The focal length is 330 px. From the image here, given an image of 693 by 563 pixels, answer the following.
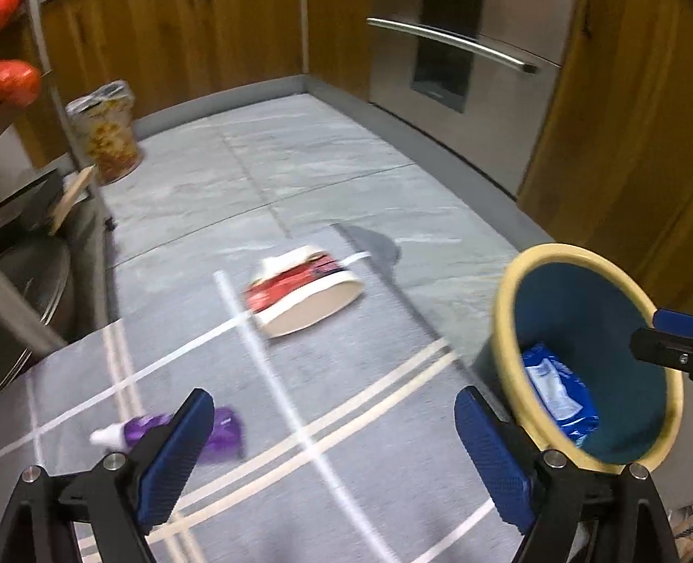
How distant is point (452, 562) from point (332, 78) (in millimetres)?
1334

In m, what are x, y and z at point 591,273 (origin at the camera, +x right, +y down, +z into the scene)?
(0.289, -0.016, 0.313)

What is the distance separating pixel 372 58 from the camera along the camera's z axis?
83.1cm

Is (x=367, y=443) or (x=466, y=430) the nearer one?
(x=466, y=430)

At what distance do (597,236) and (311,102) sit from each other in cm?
116.3

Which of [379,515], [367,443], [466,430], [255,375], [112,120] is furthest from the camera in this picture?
[112,120]

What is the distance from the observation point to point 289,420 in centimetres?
22.5

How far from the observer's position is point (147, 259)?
25.02 inches

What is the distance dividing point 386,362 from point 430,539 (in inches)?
5.60

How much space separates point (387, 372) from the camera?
0.25 meters

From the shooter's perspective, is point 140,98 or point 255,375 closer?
point 255,375

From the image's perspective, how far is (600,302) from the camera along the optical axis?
0.32 meters

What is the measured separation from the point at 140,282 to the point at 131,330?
15.89 inches

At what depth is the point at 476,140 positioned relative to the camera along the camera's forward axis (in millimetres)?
664

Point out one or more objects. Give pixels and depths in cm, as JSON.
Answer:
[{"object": "purple bottle", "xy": [222, 431], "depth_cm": 19.1}, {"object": "bag", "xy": [107, 130], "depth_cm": 73.1}, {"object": "grey rug", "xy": [335, 410], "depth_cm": 23.1}, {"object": "paper bowl", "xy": [306, 294], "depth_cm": 26.1}]

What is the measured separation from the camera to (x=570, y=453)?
17.3cm

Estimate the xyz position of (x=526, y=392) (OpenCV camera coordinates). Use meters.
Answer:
(0.132, 0.078, 0.206)

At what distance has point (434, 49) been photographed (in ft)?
2.06
